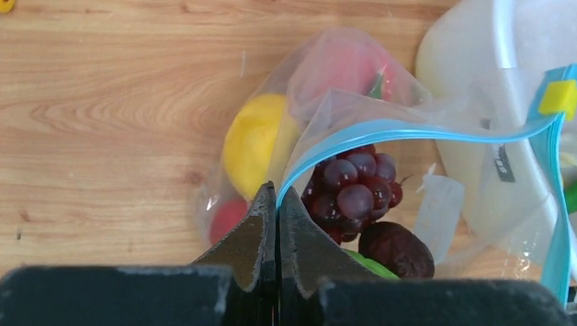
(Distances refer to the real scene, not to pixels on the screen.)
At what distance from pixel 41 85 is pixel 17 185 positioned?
7.9 cm

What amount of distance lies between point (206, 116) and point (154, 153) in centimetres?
5.1

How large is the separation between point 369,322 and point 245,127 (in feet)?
0.841

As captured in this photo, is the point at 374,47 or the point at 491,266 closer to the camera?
the point at 374,47

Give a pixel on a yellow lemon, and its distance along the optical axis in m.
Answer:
(253, 145), 0.278 m

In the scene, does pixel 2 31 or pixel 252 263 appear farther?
pixel 2 31

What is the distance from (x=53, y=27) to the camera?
302 mm

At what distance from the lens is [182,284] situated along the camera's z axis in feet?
0.113

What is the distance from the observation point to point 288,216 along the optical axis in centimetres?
11.4

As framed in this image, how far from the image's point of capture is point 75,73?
30.6cm

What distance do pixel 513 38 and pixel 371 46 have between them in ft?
0.432

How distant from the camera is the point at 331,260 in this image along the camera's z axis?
3.33 inches

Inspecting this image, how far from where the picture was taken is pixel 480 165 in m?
0.302

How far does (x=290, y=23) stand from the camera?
340mm

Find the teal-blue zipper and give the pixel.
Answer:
(436,129)

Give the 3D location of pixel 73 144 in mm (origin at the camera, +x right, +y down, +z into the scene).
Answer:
(-169, -14, 307)

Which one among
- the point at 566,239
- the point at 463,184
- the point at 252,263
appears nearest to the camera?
the point at 252,263

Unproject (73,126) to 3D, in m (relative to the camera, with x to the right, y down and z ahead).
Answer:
(-0.169, -0.029, 0.307)

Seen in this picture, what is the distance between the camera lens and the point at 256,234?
99 mm
